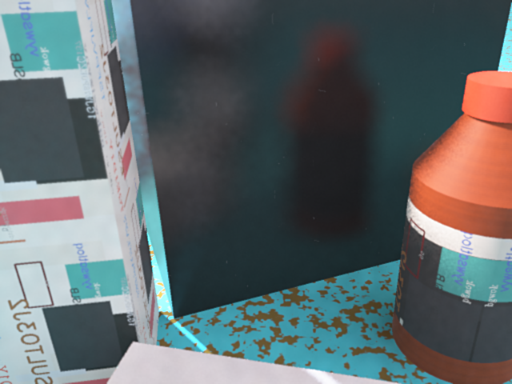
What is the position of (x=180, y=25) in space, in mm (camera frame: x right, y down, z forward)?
(-32, -70, 193)

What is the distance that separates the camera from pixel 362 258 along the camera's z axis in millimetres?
286

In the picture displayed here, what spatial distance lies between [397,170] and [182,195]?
12.6 centimetres

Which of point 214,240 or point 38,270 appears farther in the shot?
point 214,240

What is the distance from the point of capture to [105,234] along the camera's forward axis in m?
0.161

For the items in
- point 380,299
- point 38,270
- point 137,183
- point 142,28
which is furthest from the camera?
point 380,299

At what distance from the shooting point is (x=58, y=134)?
14.4 cm

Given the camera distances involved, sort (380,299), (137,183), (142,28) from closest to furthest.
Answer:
(142,28) < (137,183) < (380,299)

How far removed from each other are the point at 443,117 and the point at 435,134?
0.011 metres

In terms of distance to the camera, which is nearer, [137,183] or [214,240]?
[137,183]

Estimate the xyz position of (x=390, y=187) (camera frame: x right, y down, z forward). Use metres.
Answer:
(0.079, -0.003, 0.271)

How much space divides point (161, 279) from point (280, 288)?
0.075 meters

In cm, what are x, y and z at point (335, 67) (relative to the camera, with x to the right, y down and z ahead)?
(3.9, -6.1, 22.7)

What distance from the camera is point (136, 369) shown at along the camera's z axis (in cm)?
16.8

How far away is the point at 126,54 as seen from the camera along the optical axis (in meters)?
0.243

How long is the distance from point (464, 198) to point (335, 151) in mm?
84

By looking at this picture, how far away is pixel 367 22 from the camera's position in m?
0.223

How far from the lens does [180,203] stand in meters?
0.227

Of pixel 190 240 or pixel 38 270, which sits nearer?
pixel 38 270

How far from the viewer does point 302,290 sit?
0.274 meters

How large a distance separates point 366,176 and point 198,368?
0.477ft

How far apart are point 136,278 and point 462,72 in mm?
204

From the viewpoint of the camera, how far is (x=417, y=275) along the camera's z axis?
204mm
